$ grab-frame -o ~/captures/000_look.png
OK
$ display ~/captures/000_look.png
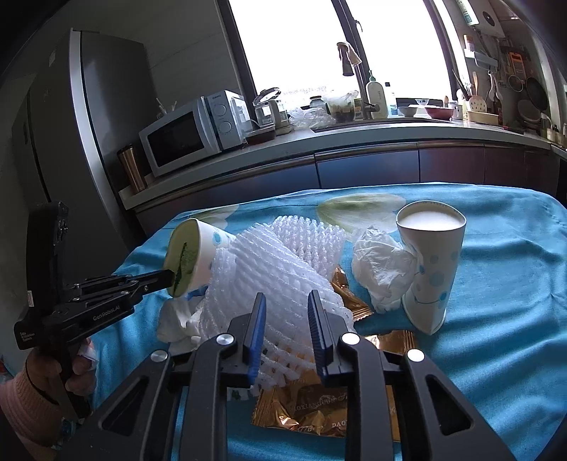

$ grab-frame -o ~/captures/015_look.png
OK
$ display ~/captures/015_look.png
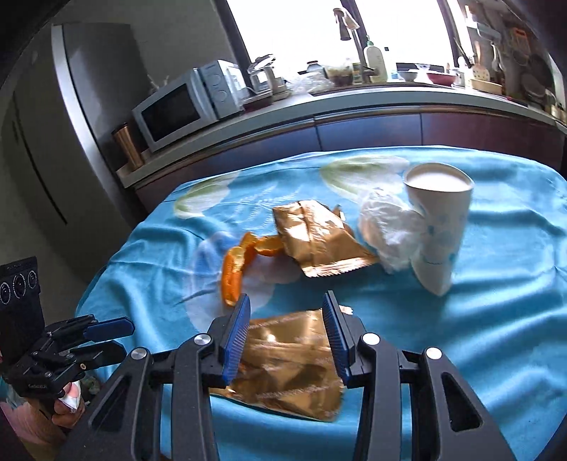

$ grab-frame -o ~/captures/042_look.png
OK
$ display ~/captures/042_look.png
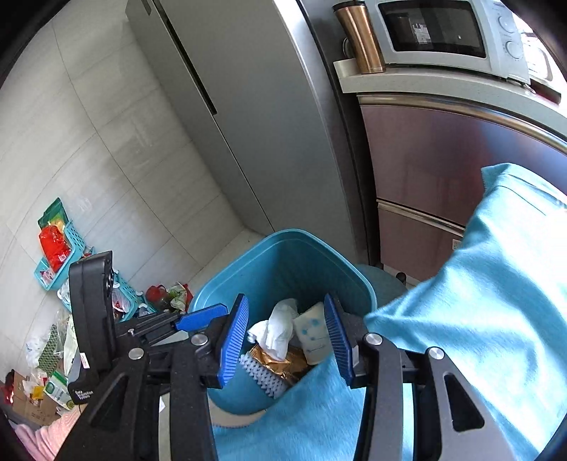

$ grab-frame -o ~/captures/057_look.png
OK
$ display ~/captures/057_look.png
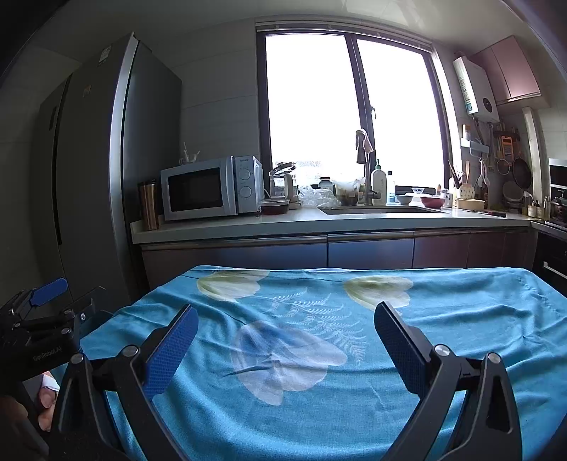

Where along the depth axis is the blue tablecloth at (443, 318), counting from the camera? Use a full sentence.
The z-distance from the camera to the blue tablecloth at (443, 318) is 258 mm.
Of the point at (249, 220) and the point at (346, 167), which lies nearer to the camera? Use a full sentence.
Between the point at (249, 220) and the point at (346, 167), the one closer to the camera is the point at (249, 220).
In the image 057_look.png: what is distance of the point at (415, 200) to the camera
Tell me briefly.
The point at (415, 200) is at a depth of 1155 mm.
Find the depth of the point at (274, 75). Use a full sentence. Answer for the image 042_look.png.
The point at (274, 75) has a depth from the camera of 414 mm.
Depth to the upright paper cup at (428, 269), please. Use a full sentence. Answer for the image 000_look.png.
In camera coordinates, the upright paper cup at (428, 269) has a depth of 118 mm.
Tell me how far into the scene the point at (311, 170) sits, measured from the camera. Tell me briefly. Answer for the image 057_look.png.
The point at (311, 170) sits 1289 mm from the camera.
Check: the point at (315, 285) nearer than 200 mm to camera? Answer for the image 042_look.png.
no
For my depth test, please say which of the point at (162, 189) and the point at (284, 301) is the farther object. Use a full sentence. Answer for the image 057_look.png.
Ranking the point at (162, 189) and the point at (284, 301) by depth, the farther comes out as the point at (162, 189).
